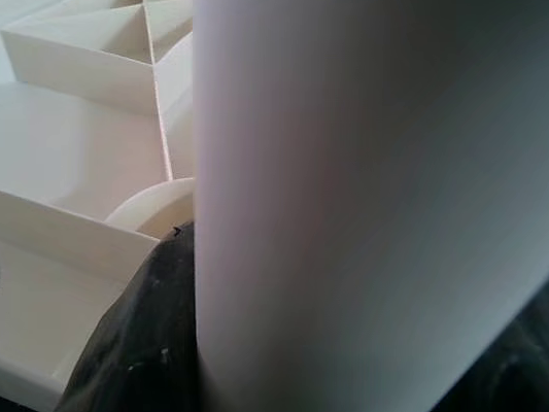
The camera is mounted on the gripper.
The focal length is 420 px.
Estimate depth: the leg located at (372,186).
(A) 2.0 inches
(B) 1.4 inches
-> (A)
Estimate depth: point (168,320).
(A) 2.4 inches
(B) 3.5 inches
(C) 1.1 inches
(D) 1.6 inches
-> (A)
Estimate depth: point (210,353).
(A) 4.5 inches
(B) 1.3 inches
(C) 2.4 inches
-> (C)
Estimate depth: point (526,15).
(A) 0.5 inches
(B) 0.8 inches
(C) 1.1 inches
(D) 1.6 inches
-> (D)
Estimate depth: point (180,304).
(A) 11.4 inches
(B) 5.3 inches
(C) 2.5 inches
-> (C)
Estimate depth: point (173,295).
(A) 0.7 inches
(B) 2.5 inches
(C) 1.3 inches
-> (B)
